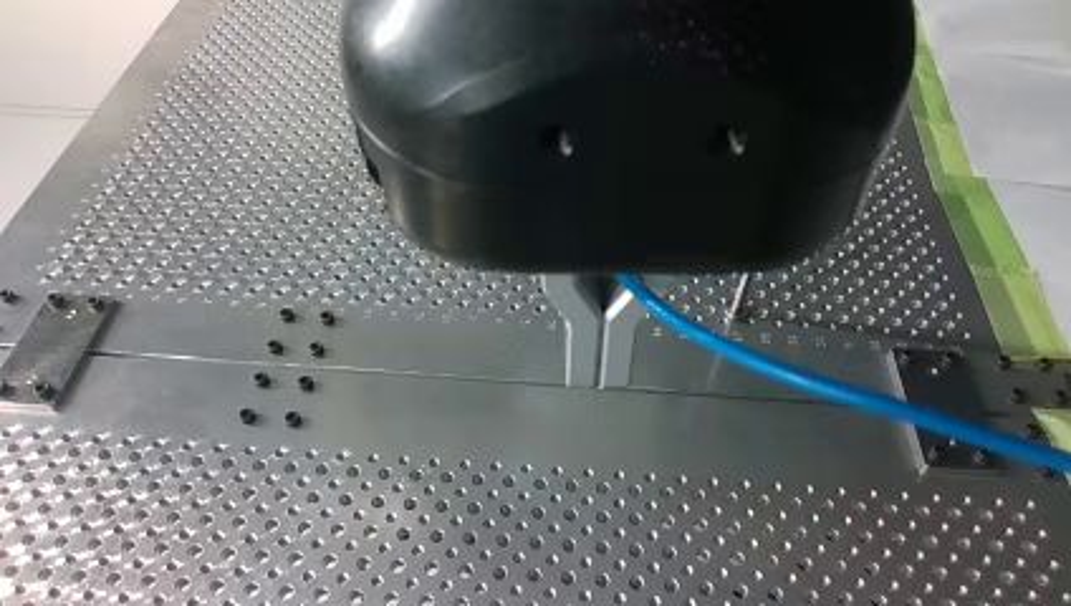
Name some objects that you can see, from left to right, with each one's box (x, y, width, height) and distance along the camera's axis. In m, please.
rectangular metal plate: [0, 293, 119, 116]; 0.530 m
green tape: [909, 23, 159, 336]; 0.588 m

